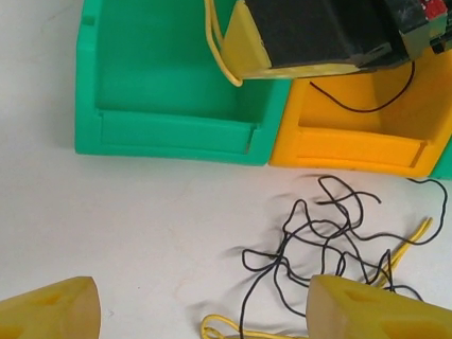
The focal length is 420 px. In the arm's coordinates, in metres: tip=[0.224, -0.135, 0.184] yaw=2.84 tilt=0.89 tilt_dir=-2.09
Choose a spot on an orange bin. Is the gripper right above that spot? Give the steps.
Orange bin: pixel (401, 138)
Going straight down, the gripper lands at: (130, 314)
Error right in the image ≈ 0.170 m
Error up in the image ≈ 0.107 m
Image right, in the arm's axes = (cos(yaw), sin(yaw)) = (cos(2.84), sin(2.84)) = (-0.955, 0.297)
Image up, in the arm's axes = (-sin(yaw), cos(yaw)) = (-0.297, -0.955)
Move = error right × image right + error up × image up = 0.170 × (-0.955, 0.297) + 0.107 × (-0.297, -0.955) = (-0.194, -0.052) m
New position = tip + move = (0.224, -0.135) + (-0.194, -0.052) = (0.030, -0.187) m
Distance to move = √((-0.194)² + (-0.052)²) = 0.201 m
Lined up (within 0.02 m)? 0.201 ≥ 0.02, so no
